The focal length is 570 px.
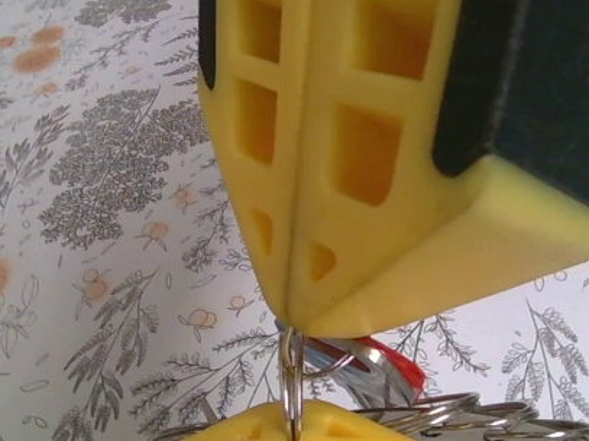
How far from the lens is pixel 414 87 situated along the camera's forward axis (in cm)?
5.2

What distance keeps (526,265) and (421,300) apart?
13 mm

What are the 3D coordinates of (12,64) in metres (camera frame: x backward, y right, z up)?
(-0.467, -0.238, 0.132)

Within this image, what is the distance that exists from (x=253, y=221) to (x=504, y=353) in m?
0.202

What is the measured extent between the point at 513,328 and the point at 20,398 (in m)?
0.224

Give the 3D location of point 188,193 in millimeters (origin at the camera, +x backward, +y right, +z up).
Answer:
(-336, -63, 16)

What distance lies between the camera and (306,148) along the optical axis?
0.218 ft

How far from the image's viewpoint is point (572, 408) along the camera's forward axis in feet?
0.743

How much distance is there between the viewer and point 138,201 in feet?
1.095

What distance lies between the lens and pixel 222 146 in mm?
82

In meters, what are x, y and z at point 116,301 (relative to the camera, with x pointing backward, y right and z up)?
(-0.284, -0.090, -0.041)

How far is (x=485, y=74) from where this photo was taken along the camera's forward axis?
4.6 centimetres

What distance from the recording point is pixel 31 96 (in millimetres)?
428

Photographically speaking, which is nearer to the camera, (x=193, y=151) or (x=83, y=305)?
(x=83, y=305)

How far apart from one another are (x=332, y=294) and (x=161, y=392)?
0.203 metres

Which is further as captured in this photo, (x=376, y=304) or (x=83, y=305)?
(x=83, y=305)

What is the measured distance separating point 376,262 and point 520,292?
0.231 m

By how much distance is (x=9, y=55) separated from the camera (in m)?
0.478

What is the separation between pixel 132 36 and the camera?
47.9cm

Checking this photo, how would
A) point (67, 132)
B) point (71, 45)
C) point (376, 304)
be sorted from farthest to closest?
1. point (71, 45)
2. point (67, 132)
3. point (376, 304)

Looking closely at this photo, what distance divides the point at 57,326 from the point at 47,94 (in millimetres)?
223

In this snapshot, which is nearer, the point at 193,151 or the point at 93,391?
the point at 93,391

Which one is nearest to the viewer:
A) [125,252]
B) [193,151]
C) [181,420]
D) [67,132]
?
[181,420]
